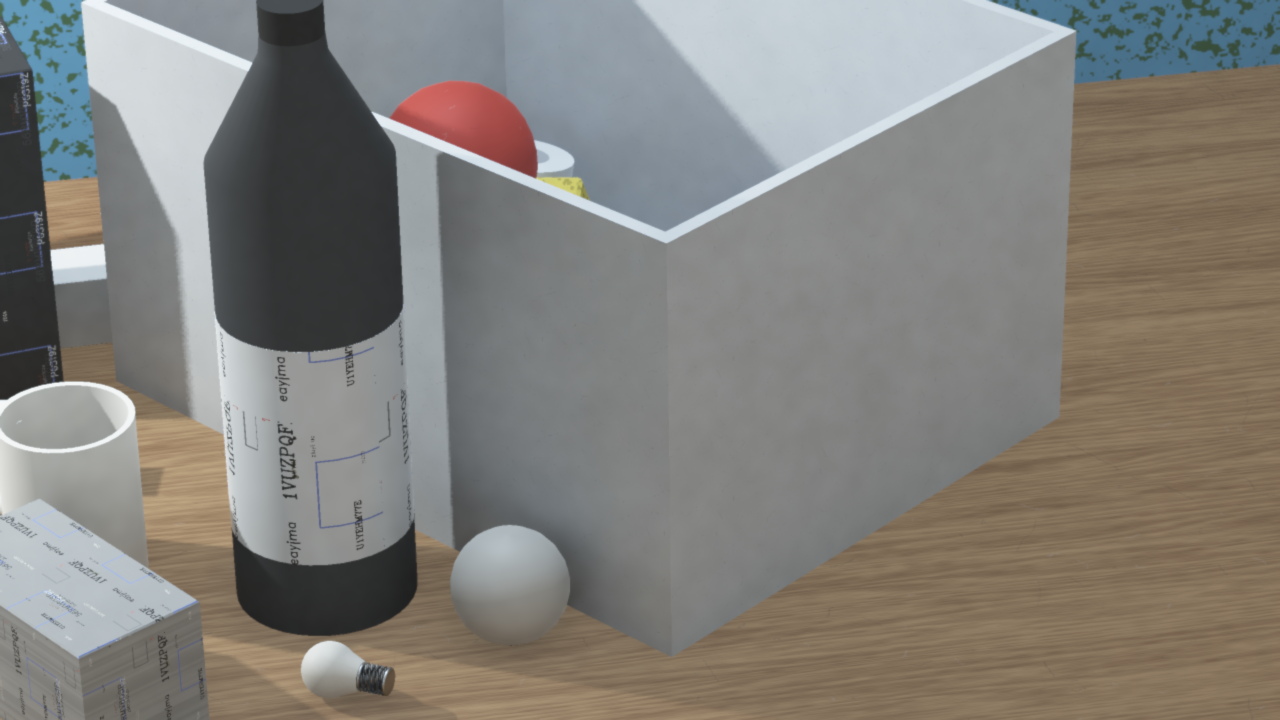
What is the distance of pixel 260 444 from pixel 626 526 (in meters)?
0.175

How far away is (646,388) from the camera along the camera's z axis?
1774 millimetres

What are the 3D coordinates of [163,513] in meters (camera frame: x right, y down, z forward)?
(-0.239, 0.077, 1.955)

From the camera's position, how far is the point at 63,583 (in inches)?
69.74

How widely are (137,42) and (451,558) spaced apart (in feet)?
0.994

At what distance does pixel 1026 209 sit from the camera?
1.937m

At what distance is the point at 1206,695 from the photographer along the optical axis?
1.800 meters

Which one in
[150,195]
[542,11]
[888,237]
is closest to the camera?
[888,237]

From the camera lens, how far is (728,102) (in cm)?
209.8

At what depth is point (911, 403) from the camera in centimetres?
191.7

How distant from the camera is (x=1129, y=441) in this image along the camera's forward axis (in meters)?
2.003

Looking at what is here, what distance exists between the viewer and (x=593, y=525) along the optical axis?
6.031ft

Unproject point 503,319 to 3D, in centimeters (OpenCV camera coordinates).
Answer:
(-6.4, -1.9, 182.7)

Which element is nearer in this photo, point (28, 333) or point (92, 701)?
point (92, 701)

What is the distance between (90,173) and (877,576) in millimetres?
849

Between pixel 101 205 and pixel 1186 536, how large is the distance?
1.913 feet

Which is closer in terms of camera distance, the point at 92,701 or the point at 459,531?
the point at 92,701
